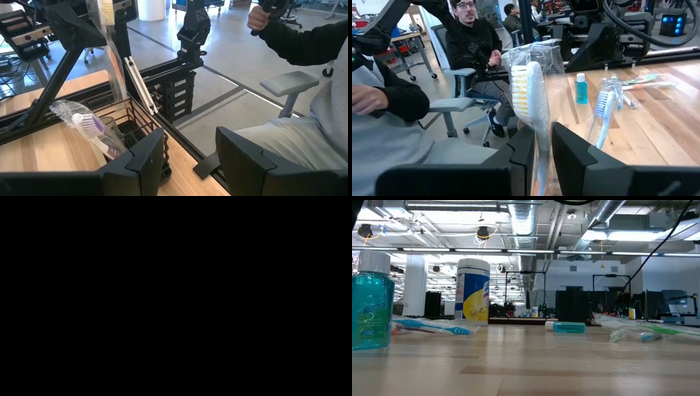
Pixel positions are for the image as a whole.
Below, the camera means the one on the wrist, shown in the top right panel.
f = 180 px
Need the vertical delta between the gripper's pointing axis and the wrapped toothbrush near (531,103) in tool coordinates. Answer in centimeters.
Answer:
up: 2.3 centimeters
How far is the wrapped toothbrush near (531,103) from me, looking through this camera? Answer in centimeters.
Answer:
8.8 centimeters
